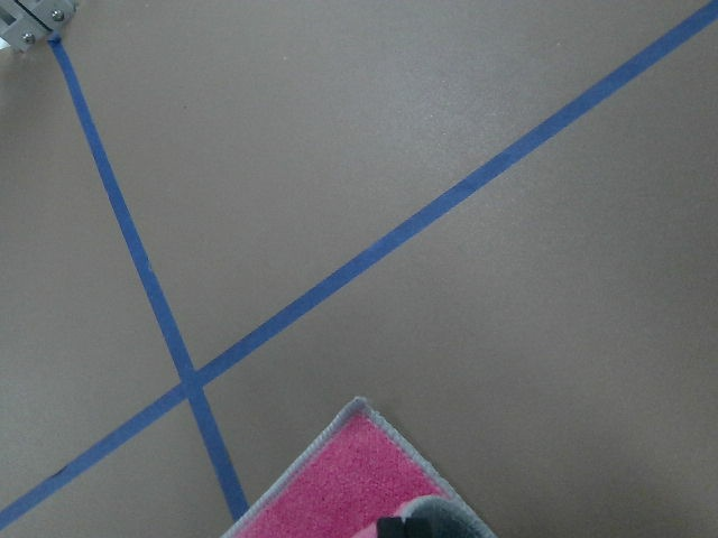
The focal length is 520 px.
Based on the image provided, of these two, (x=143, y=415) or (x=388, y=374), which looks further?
(x=143, y=415)

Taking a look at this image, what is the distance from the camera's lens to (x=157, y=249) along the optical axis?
33.0 centimetres

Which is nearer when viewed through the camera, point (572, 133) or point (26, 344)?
point (572, 133)

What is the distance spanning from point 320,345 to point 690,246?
17.7 cm

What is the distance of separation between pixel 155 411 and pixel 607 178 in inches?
10.47

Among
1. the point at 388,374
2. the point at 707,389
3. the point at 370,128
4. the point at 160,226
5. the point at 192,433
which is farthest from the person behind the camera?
the point at 160,226

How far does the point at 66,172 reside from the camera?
0.388 m

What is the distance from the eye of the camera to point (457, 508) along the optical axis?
216 mm

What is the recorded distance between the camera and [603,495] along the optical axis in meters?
0.204

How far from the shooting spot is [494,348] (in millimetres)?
238

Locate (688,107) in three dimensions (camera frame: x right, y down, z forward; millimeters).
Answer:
(158, -77, 247)

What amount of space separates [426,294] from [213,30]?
0.892 feet

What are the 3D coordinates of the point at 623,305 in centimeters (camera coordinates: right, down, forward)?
(11.5, 1.7, 22.6)

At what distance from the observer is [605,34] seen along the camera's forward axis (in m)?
0.276

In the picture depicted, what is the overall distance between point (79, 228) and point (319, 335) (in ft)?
0.683

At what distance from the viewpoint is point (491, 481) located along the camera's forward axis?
218mm

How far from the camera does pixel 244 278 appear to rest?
299mm
